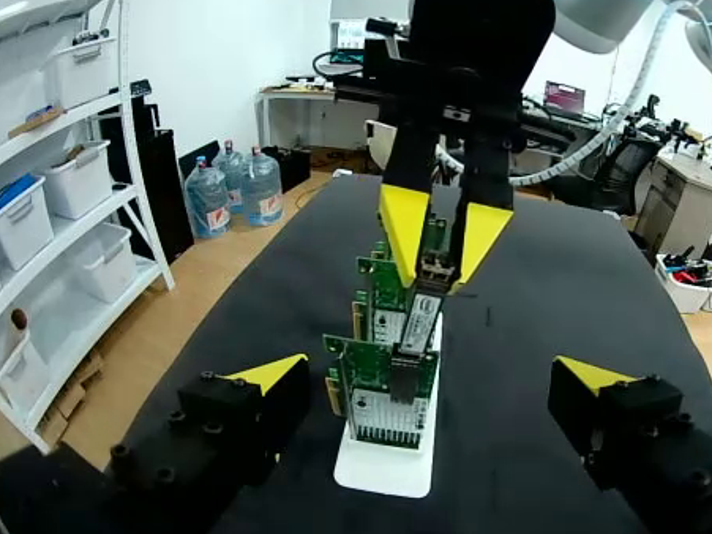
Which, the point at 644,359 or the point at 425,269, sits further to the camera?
the point at 644,359

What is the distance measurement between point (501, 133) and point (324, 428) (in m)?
0.283

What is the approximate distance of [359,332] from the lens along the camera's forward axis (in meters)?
0.279

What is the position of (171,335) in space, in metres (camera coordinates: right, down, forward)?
(-0.851, 0.317, 1.321)

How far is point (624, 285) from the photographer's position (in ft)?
1.344

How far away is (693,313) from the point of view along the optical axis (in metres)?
1.186

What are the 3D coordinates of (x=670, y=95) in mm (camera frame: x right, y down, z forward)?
(2742, -1539, 1660)

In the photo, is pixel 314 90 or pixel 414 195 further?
pixel 314 90

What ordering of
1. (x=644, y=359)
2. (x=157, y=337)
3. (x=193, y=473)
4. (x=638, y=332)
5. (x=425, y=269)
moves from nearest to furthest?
(x=193, y=473)
(x=425, y=269)
(x=644, y=359)
(x=638, y=332)
(x=157, y=337)

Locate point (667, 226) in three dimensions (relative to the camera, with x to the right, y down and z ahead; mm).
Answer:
(1746, -196, 1265)

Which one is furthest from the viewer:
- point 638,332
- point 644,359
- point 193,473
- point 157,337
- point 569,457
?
point 157,337

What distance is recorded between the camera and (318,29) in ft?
8.866

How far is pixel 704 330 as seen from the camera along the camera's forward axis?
1066 mm

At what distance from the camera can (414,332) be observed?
0.158 metres

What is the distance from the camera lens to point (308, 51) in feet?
9.046

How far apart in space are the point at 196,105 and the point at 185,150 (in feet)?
1.046

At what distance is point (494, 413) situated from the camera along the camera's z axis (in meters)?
0.284

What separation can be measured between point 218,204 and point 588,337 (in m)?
1.981

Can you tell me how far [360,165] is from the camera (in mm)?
2989

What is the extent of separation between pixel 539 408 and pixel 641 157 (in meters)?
1.917

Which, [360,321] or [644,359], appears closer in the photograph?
[360,321]

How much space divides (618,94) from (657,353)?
9.924ft

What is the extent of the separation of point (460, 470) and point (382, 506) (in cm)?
7.5
